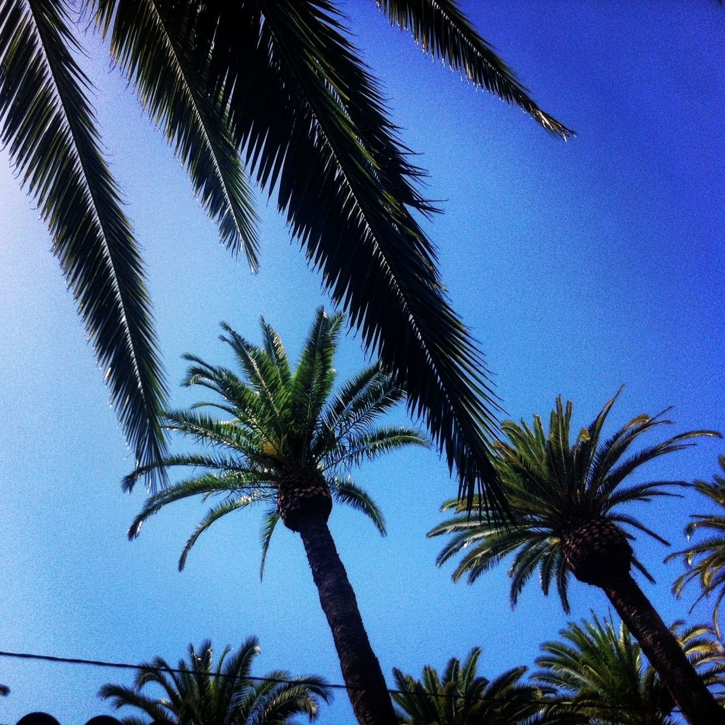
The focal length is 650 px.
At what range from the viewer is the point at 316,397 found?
14203 mm

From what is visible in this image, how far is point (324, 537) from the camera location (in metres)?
12.4

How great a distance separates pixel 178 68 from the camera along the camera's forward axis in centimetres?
504

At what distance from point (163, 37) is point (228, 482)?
414 inches

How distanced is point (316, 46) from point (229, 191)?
2.51 metres

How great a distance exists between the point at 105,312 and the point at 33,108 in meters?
1.57

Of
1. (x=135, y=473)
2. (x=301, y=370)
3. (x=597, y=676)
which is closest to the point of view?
(x=135, y=473)

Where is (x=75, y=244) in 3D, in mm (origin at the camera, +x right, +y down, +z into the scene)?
(-2250, -926, 5074)

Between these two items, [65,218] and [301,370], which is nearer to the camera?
[65,218]

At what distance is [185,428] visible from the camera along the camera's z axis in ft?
45.2

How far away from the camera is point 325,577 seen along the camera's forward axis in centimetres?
1160

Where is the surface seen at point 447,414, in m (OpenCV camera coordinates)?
(0.45, 0.28, 3.44)

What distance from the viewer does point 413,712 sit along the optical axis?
15.9 meters

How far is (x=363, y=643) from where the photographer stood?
10641 millimetres

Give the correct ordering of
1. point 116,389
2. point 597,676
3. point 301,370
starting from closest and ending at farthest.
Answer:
point 116,389
point 301,370
point 597,676

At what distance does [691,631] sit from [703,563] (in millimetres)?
2003

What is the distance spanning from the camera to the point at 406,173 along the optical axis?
14.3ft

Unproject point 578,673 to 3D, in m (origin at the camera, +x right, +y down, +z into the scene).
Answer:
(5.84, 8.42, 17.50)

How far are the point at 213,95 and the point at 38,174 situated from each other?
1.74m

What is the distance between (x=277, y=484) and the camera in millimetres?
13961

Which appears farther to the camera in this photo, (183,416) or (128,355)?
(183,416)

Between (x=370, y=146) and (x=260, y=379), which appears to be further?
(x=260, y=379)

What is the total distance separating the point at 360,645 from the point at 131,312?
24.6ft
